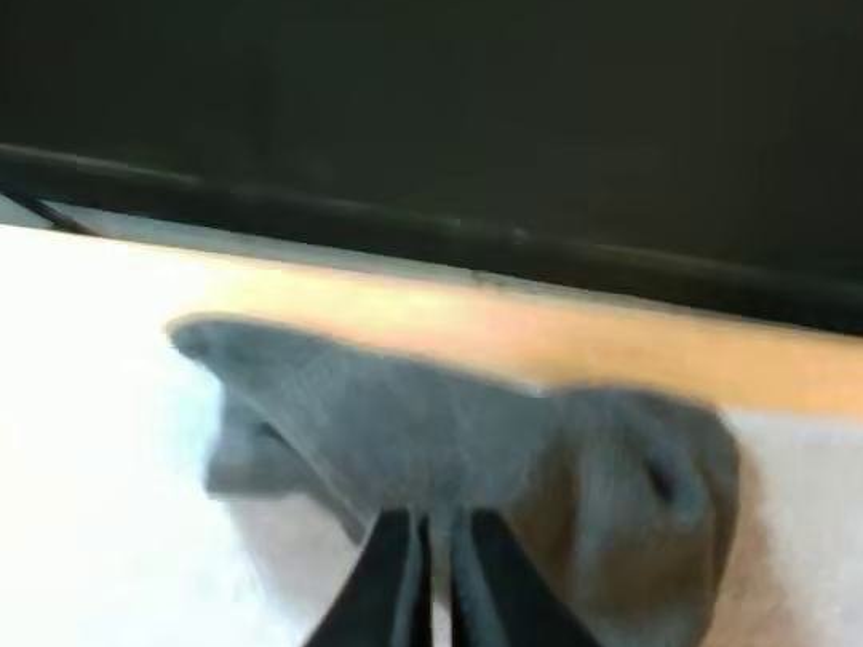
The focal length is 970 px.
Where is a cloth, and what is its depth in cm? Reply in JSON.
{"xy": [612, 481], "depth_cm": 36.5}
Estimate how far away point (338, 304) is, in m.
0.422
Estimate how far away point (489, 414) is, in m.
0.376
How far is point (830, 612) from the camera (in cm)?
38.5
